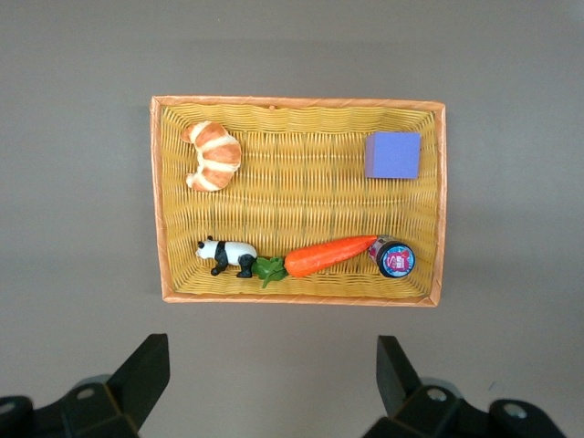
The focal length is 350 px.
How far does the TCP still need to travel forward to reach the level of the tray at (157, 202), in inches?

12.7

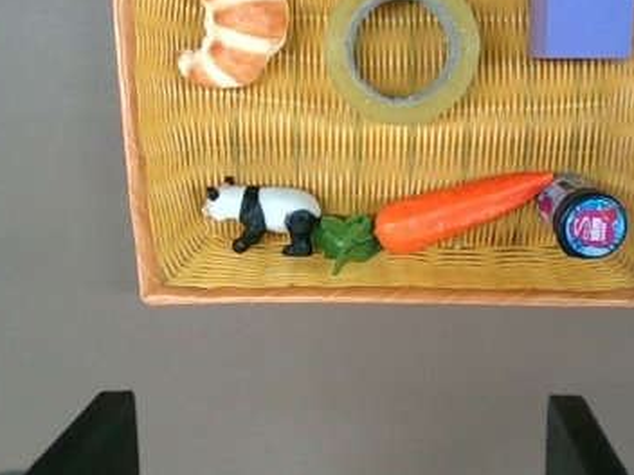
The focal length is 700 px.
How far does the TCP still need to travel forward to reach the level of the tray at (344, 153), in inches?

15.6

